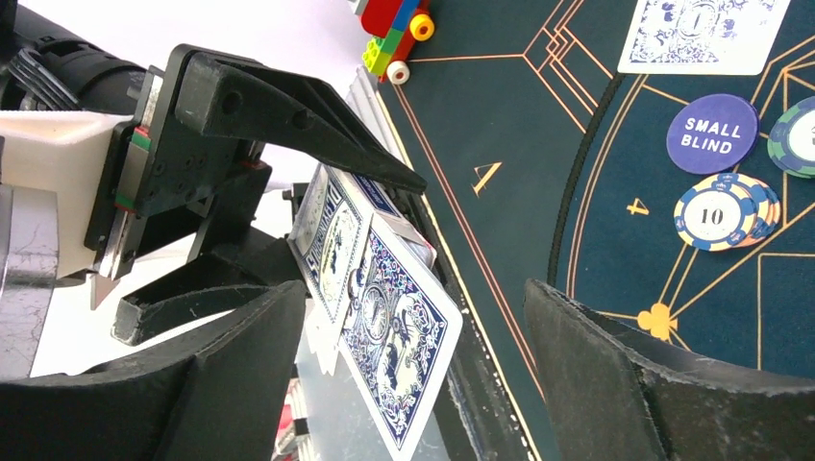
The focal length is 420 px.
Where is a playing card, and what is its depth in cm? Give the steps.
Position in the image: (703, 37)
Opposite edges: (628, 37), (775, 37)
Apparent size = 775 - 628 = 147 px
Real size ≈ 8.5 cm
Distance from the camera = focal length × real size / apparent size = 420 × 8.5 / 147 = 24.3 cm
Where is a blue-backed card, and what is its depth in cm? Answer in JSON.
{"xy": [330, 230], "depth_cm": 18.8}
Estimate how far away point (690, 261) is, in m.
0.255
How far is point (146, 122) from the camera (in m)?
0.135
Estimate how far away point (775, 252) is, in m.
0.221
